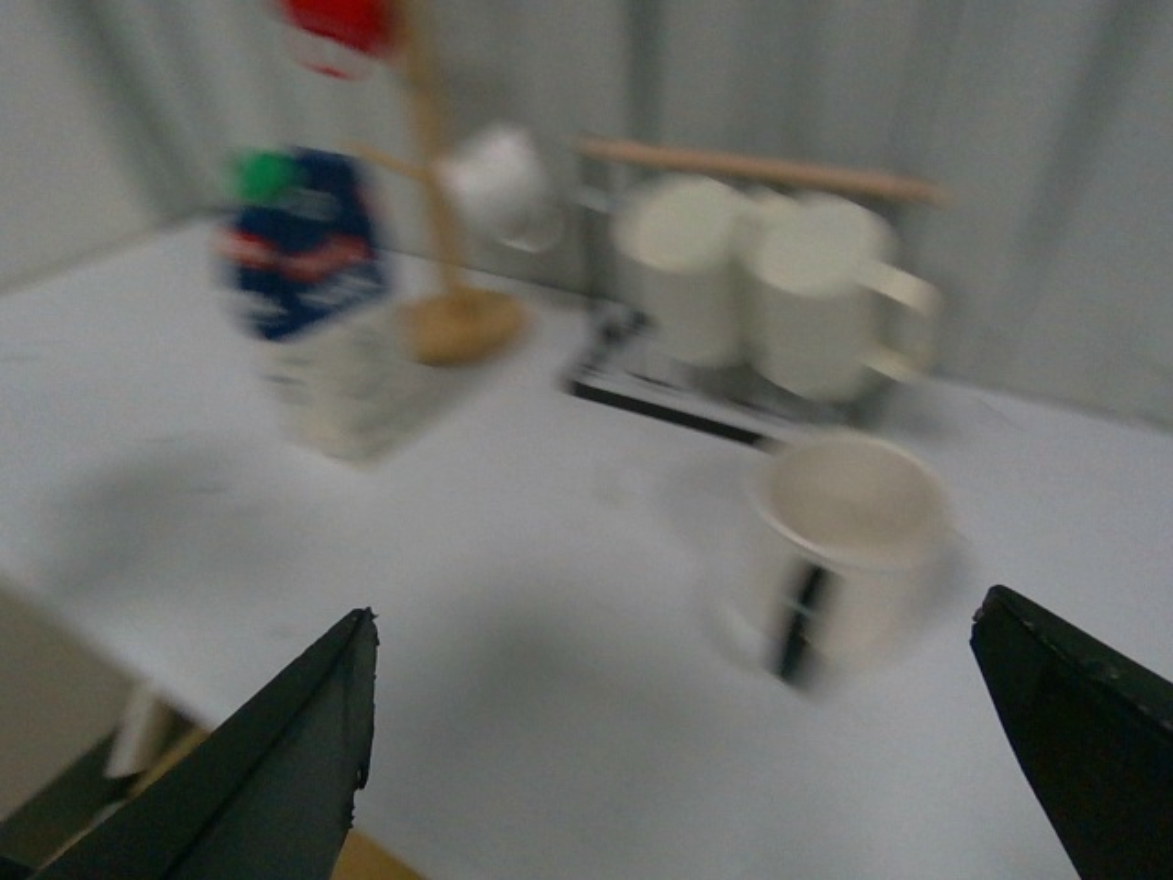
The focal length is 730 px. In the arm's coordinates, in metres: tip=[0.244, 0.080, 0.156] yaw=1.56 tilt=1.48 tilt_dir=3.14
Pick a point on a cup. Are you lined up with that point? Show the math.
Cup: at (820, 270)
Spot straight below the gripper: below the image
Error right in the image ≈ 0.117 m
Error up in the image ≈ 0.315 m
Image right, in the arm's axes = (cos(yaw), sin(yaw)) = (cos(1.56), sin(1.56)) = (0.011, 1.000)
Image up, in the arm's axes = (-sin(yaw), cos(yaw)) = (-1.000, 0.011)
Move = error right · image right + error up · image up = 0.117 · (0.011, 1.000) + 0.315 · (-1.000, 0.011) = (-0.314, 0.120) m
Target = tip + move = (0.244, 0.080) + (-0.314, 0.120) = (-0.070, 0.200) m
Length of the move = √((-0.314)² + 0.120²) = 0.336 m
Lined up (within 0.02 m)? 0.336 ≥ 0.02, so no
